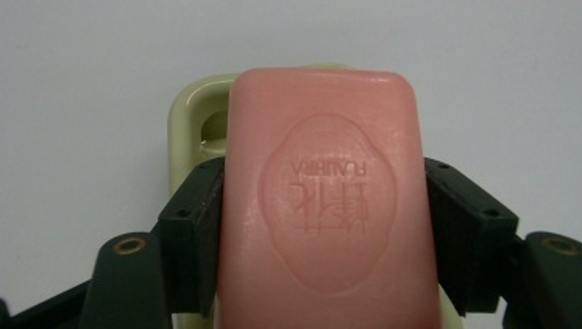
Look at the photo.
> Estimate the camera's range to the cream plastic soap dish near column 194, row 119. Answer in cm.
It's 13.5 centimeters away.
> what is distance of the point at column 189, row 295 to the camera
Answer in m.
Around 0.070 meters.
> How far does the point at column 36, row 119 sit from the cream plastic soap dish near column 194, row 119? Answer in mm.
It comes to 89 millimeters.
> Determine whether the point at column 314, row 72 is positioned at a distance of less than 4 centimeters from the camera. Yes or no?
No
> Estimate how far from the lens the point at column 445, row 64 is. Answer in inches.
Depth: 7.5 inches.
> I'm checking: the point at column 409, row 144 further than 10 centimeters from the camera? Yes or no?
No
